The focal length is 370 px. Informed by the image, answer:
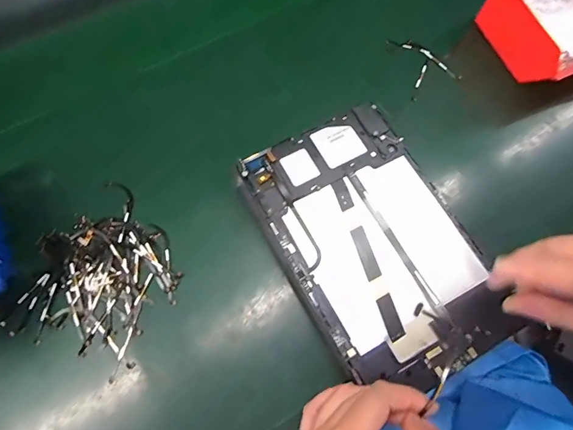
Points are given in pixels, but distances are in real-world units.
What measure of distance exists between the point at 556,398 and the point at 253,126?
1.589 feet

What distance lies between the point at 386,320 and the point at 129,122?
37.9 cm

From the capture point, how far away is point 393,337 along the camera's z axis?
30.2cm

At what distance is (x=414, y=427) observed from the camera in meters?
0.222

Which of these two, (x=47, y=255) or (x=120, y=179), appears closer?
(x=47, y=255)

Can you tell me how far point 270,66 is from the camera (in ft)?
1.639

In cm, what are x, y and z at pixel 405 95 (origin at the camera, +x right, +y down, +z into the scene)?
(15.3, -15.4, 47.9)

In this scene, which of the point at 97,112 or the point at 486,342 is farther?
the point at 97,112

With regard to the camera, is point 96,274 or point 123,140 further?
point 123,140

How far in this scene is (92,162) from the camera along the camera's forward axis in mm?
434

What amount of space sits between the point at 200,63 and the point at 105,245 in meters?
0.273

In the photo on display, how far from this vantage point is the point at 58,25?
0.429 meters

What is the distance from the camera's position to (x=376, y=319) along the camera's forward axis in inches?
12.11

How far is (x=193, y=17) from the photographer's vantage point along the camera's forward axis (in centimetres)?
47.2

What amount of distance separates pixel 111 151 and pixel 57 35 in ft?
0.470

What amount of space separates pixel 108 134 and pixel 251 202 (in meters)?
0.224

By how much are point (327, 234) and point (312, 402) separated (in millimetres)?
135

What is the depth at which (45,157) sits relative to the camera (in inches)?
15.87

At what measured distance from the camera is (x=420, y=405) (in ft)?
0.749

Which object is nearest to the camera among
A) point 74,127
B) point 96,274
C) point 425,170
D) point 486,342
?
point 486,342

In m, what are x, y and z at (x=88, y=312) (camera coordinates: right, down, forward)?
(-0.175, 0.086, 0.331)

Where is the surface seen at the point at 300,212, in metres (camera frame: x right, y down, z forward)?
(0.013, -0.002, 0.338)

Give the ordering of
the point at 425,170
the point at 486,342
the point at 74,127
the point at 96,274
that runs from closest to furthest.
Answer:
1. the point at 486,342
2. the point at 96,274
3. the point at 74,127
4. the point at 425,170
